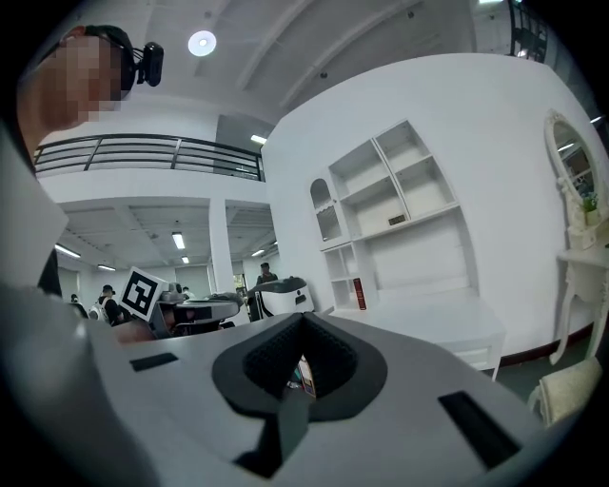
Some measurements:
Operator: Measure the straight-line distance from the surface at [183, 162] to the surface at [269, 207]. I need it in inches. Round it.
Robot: Close to 67 in.
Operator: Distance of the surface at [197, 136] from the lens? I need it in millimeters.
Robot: Close to 2277 mm.
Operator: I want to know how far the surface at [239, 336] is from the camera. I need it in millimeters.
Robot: Around 71 mm.
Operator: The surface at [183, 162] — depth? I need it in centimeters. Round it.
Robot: Depth: 176 cm.
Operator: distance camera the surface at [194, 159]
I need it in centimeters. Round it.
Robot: Roughly 196 cm.
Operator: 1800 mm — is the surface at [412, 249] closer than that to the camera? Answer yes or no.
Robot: yes
